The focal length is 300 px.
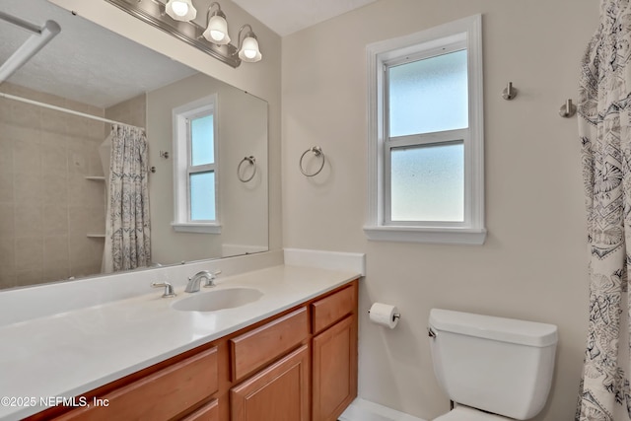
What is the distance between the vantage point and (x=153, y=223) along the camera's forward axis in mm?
1421

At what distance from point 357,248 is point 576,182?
1.08m

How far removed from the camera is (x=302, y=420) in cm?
133

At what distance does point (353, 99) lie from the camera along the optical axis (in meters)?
1.84

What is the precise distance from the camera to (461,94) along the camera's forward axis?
5.30 ft

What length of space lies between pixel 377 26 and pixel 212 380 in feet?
6.34

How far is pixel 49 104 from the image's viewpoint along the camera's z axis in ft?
3.57

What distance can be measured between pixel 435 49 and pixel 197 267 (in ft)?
5.74

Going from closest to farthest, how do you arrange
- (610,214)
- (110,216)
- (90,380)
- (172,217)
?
(90,380) → (610,214) → (110,216) → (172,217)

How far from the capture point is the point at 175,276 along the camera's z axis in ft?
4.78

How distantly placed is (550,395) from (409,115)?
1.53 meters

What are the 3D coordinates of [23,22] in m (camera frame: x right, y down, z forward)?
(-1.00, -0.64, 1.03)

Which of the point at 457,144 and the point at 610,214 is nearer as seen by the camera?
the point at 610,214

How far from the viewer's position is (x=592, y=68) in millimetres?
1154

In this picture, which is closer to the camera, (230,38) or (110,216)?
(110,216)

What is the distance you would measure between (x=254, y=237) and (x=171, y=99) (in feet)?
2.99

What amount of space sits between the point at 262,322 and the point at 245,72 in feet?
4.88

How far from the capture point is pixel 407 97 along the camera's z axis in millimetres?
1774

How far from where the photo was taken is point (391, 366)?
68.0 inches

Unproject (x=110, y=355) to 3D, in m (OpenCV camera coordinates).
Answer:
(-0.52, 0.37, 0.77)

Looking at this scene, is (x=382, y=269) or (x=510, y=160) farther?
(x=382, y=269)

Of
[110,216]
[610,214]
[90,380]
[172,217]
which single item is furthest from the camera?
[172,217]

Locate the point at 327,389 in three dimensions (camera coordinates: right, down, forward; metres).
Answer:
(0.06, 0.90, 1.51)
